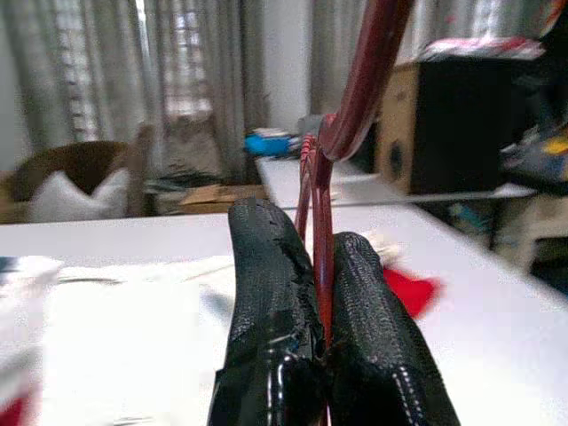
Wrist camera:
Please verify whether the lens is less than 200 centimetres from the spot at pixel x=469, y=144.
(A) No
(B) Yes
B
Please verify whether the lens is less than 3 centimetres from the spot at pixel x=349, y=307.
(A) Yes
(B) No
B
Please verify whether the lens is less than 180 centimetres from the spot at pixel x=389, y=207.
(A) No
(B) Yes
B
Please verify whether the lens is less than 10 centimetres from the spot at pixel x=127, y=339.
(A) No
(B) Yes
A
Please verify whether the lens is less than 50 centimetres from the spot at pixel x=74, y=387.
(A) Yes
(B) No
A
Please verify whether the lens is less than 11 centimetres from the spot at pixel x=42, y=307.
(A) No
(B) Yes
A
